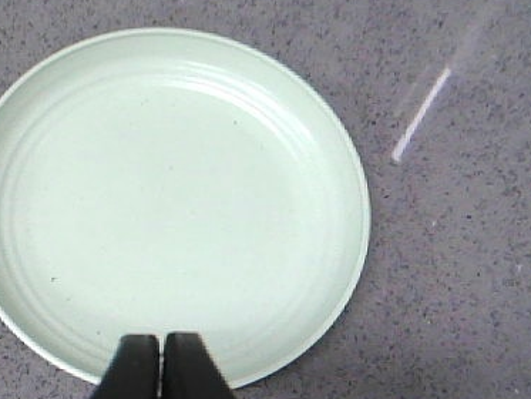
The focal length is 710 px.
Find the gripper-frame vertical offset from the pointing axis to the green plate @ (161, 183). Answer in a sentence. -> The gripper's vertical error to the green plate @ (161, 183), expressed in its own frame, is 4.7 centimetres down.
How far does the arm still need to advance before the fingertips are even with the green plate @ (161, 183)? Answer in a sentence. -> The fingertips would come level with the green plate @ (161, 183) after a forward move of 24.6 centimetres.
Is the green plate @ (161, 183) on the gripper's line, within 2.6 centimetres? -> No
